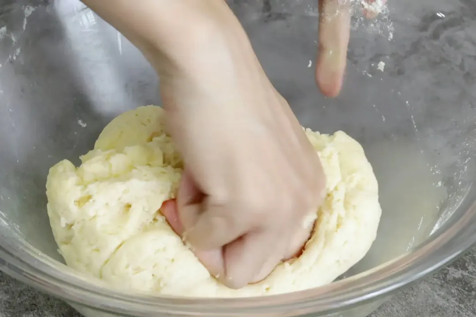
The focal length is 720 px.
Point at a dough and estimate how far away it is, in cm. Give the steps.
Pixel: (146, 241)
Edge pixels: (48, 208), (377, 224)
Size in the image = √((377 - 48)² + (224 - 208)²) = 329 px
Actual size ≈ 20.0 cm
Depth = focal length × actual size / size in the image = 720 × 20.0 / 329 = 43.8 cm
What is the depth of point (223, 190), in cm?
37.8
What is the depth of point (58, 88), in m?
0.509
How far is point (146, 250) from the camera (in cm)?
41.5
